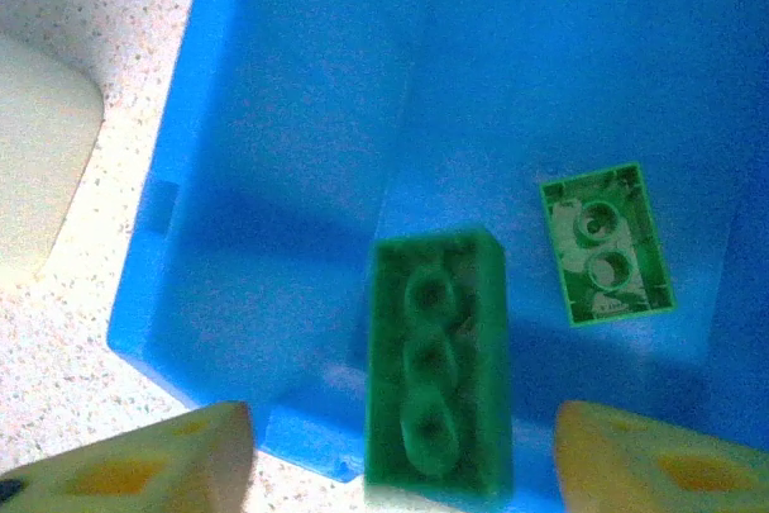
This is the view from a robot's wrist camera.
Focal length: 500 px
So that the arms' paths don't cross, which object should the right-hand arm in the image handle, the blurred long green brick seen at (439,366) or the smaller green brick seen at (606,245)? the smaller green brick
If the gripper moved sideways into the smaller green brick seen at (606,245), which side of the gripper, left or right, would trail behind the contact, as the camera sees it? left
Suppose a leash fixed at the camera lets a toy go as far as the blurred long green brick seen at (439,366) at most. Could the toy get to the smaller green brick seen at (606,245)? no
